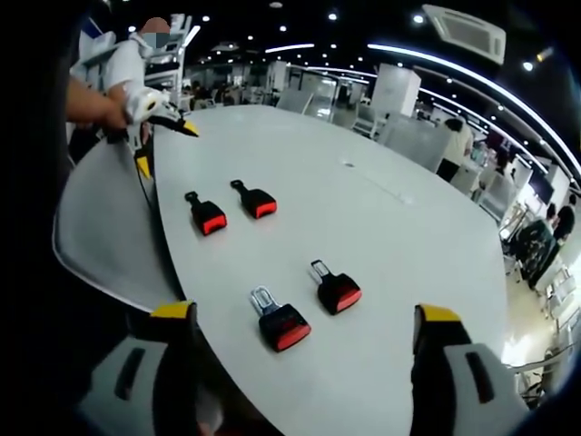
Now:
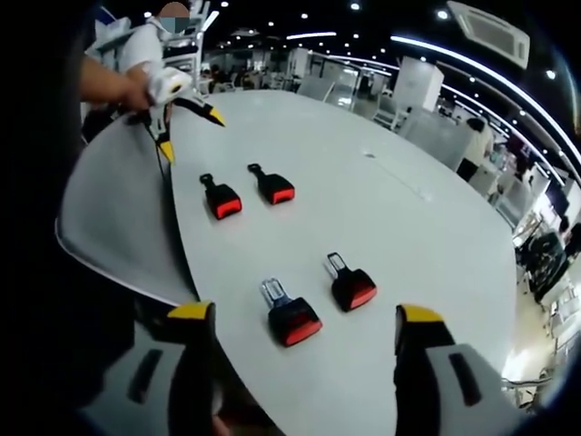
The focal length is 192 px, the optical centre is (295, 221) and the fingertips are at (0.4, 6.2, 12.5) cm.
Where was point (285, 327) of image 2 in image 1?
[275, 333]
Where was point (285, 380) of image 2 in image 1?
[280, 384]
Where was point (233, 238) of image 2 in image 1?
[220, 252]
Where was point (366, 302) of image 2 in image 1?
[352, 305]
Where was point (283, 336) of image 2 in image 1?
[274, 342]
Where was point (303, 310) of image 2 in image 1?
[291, 315]
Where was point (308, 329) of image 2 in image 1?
[297, 333]
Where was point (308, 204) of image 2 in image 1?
[290, 216]
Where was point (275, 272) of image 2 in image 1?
[262, 283]
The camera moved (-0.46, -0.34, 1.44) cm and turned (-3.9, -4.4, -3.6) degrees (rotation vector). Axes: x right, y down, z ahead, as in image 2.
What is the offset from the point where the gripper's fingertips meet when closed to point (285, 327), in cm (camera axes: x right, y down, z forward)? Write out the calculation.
In image 1: (275, 333)
Lens distortion: too large to triangulate
Estimated depth ~ 18.4 cm
Right of the camera ~ -1.1 cm
Down from the camera ~ 11.5 cm
From the fingertips = (right, down, depth) - fingertips = (-1.1, 11.5, 18.4) - (0.4, 6.2, 12.5) = (-1.5, 5.3, 5.9) cm
Is that point where the fingertips would close? no
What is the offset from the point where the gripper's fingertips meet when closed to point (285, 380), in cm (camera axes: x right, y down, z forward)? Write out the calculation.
In image 1: (280, 384)
Lens distortion: too large to triangulate
Estimated depth ~ 15.7 cm
Right of the camera ~ -1.1 cm
Down from the camera ~ 17.5 cm
From the fingertips = (right, down, depth) - fingertips = (-1.1, 17.5, 15.7) - (0.4, 6.2, 12.5) = (-1.5, 11.3, 3.2) cm
Is that point where the fingertips would close? no
